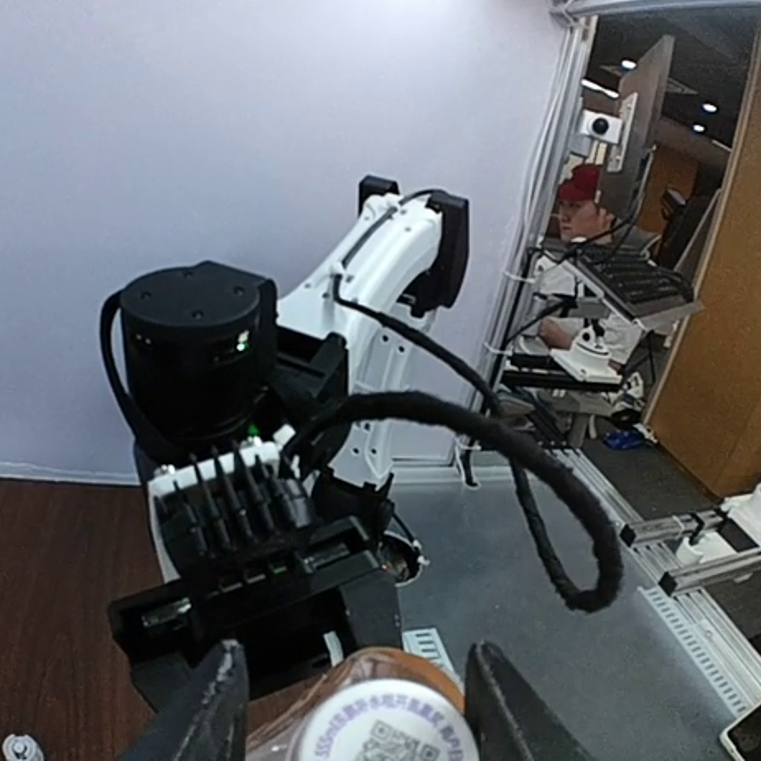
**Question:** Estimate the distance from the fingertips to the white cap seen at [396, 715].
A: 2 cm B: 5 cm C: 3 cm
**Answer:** A

